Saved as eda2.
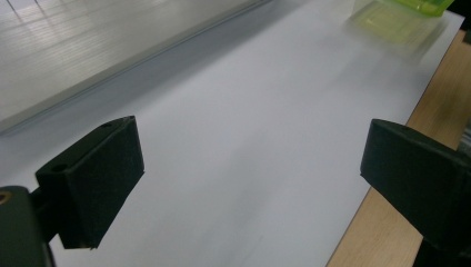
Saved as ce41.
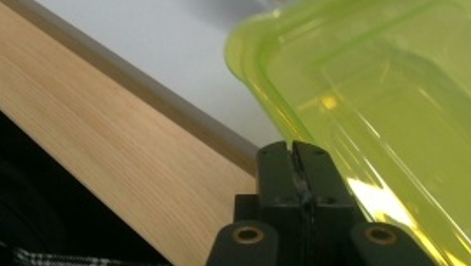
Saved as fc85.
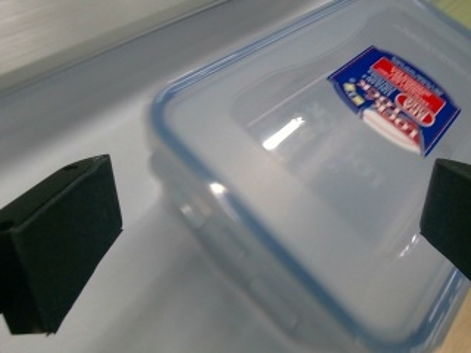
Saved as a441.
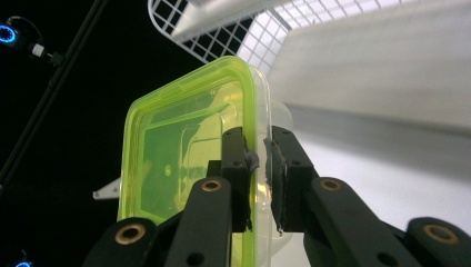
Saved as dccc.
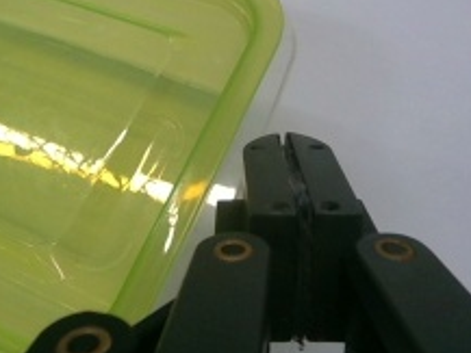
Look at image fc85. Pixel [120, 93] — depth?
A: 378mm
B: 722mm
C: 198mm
C
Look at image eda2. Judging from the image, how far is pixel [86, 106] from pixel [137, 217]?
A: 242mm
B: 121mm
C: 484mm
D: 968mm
B
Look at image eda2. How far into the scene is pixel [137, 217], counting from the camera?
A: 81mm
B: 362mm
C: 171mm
C
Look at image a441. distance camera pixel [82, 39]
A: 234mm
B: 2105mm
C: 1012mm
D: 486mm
C
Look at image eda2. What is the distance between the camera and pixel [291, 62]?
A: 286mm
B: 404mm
A
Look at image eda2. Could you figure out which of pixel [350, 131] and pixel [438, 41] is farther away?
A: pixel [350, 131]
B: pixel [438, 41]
B
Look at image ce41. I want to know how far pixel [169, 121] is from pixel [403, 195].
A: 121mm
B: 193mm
A
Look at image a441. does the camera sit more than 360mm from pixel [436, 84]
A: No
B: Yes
A
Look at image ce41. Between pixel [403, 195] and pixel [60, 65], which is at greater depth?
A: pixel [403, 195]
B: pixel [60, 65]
B
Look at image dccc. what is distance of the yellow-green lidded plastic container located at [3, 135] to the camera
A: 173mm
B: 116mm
A
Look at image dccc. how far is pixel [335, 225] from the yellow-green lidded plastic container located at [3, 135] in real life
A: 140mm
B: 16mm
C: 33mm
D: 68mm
A
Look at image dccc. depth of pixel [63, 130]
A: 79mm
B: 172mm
B
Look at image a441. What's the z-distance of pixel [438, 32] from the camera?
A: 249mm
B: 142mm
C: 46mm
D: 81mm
A
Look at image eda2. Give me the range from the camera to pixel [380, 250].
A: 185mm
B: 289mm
A
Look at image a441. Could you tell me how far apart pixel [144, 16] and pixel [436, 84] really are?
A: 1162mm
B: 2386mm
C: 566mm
A
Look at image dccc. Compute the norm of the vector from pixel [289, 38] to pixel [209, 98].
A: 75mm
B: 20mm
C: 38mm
C
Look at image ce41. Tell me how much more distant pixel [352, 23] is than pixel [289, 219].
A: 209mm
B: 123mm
B
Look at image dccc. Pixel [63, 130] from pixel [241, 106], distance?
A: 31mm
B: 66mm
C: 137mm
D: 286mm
B
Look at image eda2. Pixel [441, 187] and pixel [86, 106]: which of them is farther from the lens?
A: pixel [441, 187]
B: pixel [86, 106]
B
